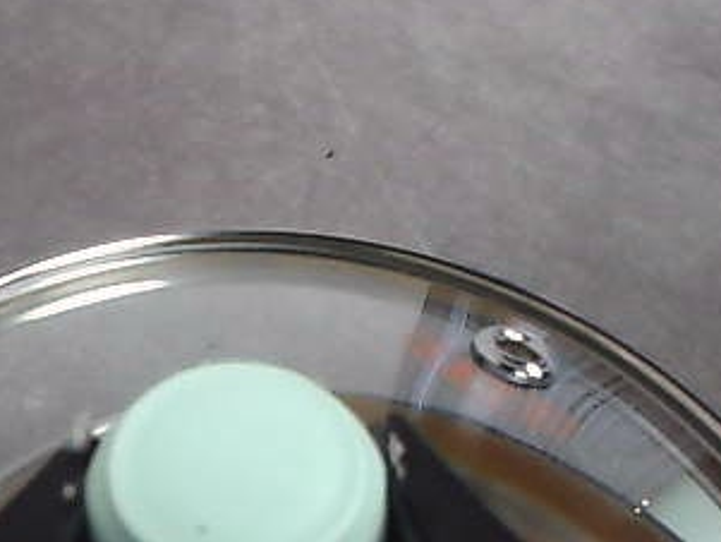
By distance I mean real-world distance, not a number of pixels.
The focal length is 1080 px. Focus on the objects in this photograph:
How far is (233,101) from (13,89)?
112 mm

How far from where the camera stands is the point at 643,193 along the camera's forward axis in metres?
0.509

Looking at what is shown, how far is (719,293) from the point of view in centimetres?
46.3

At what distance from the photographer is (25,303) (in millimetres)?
176

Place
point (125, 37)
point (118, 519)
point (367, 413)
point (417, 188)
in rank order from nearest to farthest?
point (118, 519)
point (367, 413)
point (417, 188)
point (125, 37)

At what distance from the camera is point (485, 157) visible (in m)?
0.521

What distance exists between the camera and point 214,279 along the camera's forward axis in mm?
186

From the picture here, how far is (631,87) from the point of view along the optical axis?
0.574m

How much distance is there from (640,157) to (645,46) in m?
0.102

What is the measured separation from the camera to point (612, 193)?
0.507m

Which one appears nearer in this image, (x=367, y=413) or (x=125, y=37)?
(x=367, y=413)

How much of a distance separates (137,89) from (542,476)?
1.362ft

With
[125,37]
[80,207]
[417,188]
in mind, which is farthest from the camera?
[125,37]

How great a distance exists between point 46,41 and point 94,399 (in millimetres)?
439

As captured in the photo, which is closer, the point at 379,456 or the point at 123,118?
the point at 379,456

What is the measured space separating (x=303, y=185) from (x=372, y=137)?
0.168 feet

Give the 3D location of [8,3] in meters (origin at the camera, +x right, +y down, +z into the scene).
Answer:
(-0.199, -0.151, 0.593)

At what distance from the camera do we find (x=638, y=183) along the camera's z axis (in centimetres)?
51.5

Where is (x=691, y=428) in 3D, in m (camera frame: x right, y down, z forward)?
(0.050, 0.023, 0.174)

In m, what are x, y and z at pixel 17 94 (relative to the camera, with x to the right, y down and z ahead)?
(-0.171, -0.088, 0.528)

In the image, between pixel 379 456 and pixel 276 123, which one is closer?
pixel 379 456

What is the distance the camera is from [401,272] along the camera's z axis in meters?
0.191
